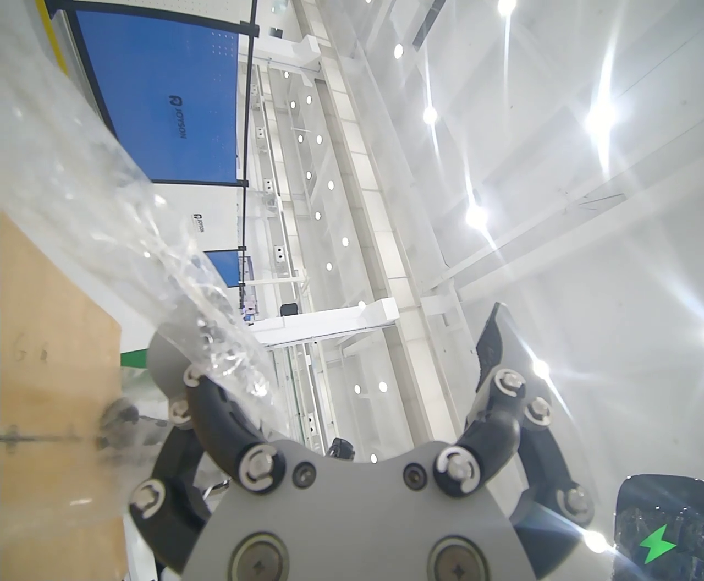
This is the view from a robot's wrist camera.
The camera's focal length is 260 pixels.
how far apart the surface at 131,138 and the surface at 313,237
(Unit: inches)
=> 240.2
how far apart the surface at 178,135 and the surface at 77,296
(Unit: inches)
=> 103.8
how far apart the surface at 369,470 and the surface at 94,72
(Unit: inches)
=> 107.6
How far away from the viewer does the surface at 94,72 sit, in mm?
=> 1539
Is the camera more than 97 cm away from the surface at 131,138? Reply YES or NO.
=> YES
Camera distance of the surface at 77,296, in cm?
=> 20.5
